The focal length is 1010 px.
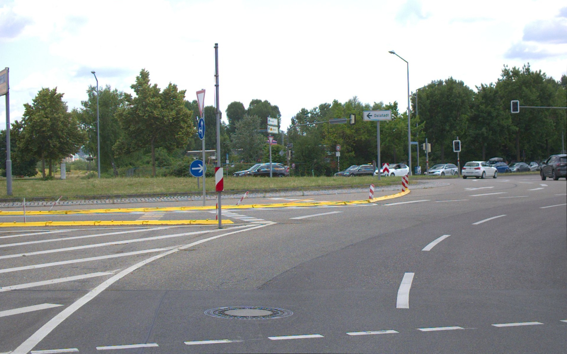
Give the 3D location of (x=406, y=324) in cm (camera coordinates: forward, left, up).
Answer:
(943, -117, -139)

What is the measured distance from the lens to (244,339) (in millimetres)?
8343

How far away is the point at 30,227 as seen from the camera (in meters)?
20.6

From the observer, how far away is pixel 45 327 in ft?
29.1

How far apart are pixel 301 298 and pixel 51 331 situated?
299cm

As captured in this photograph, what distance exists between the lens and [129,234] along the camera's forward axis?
18804 mm

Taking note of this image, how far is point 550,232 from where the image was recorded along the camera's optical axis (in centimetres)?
1936

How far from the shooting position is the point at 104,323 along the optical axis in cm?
904

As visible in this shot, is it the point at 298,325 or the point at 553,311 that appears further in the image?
the point at 553,311

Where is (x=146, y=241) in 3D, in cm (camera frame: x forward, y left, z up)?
(1751, 234, -117)

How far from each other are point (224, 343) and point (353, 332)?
1223 millimetres

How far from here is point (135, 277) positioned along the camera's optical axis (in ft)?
41.2

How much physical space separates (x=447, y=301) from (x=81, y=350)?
4317 mm

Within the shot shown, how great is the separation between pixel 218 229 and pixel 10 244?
4.88 metres

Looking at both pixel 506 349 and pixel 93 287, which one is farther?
pixel 93 287

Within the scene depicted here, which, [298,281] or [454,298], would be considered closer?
[454,298]

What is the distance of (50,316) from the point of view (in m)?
9.44

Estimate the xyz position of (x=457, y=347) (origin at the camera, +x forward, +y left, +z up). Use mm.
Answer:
(8163, -1419, -1393)

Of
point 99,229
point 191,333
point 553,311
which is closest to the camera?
point 191,333

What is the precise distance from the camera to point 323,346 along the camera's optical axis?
26.5ft

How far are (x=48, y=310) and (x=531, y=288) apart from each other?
5578mm

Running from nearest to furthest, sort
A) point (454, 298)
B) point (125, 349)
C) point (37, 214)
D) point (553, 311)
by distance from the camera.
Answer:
point (125, 349) < point (553, 311) < point (454, 298) < point (37, 214)

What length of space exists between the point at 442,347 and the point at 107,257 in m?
7.76
